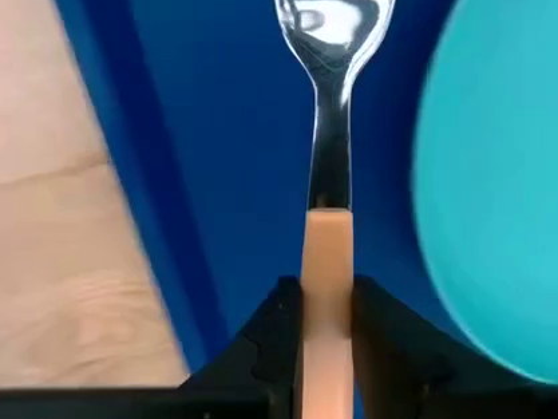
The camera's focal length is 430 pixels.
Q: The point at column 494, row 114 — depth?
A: 19.0 centimetres
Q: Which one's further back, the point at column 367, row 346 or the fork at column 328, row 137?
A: the fork at column 328, row 137
